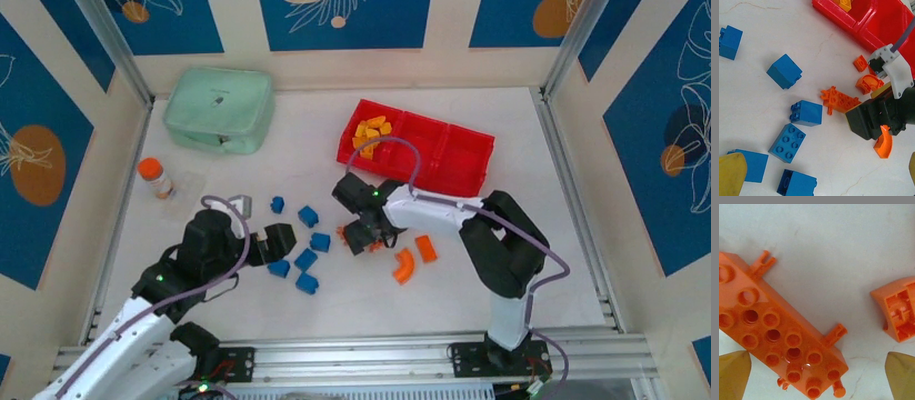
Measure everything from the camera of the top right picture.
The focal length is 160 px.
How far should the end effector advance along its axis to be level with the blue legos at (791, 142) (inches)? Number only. 4.6
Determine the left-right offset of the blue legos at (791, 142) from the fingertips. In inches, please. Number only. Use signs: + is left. 2.0
